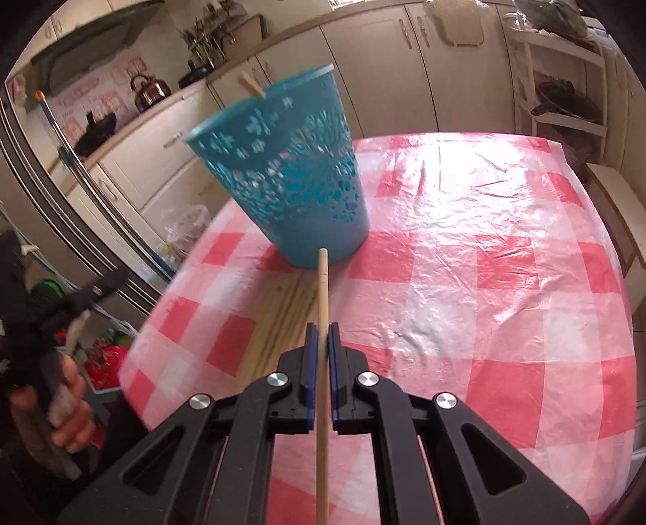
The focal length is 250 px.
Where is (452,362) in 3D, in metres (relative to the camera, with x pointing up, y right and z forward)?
(-0.059, 0.084, 0.138)

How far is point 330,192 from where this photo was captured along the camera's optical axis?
177mm

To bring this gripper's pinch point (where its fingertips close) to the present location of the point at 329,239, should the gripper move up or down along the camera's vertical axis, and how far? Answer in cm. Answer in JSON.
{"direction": "up", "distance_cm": 6.3}

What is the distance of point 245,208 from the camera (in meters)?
0.190

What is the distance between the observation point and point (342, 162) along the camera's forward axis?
0.170 meters

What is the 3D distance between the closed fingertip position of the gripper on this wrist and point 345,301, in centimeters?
7.6

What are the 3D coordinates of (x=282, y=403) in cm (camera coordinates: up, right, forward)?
(-4.2, -1.3, 6.9)

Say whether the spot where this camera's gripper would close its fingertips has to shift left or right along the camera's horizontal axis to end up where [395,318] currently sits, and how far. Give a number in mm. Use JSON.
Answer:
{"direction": "right", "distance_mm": 52}

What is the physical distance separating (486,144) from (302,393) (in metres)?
0.367

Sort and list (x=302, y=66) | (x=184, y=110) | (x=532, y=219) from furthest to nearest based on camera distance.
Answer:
(x=184, y=110)
(x=302, y=66)
(x=532, y=219)

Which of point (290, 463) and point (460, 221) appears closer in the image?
point (290, 463)

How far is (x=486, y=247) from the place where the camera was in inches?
7.03

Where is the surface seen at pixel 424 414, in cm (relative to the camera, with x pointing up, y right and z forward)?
(-4.6, 3.2, 6.5)

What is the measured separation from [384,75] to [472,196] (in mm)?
940

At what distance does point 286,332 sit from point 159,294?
56.0cm

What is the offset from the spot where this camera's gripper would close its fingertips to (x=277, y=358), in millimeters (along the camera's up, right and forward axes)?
(-34, -38, 60)

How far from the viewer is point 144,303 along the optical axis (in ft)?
1.773

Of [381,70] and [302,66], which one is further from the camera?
[302,66]

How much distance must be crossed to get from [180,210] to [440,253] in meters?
1.124

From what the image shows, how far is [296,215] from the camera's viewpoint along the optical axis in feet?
0.593

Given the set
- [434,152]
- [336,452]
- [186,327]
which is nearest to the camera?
[336,452]

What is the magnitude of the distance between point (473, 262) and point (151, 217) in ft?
3.976

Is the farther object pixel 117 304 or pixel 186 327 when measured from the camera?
pixel 117 304

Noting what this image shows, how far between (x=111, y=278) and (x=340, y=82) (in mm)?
1149

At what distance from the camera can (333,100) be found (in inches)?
5.40

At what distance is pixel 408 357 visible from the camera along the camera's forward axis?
153 mm

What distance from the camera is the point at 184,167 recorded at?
1.052m
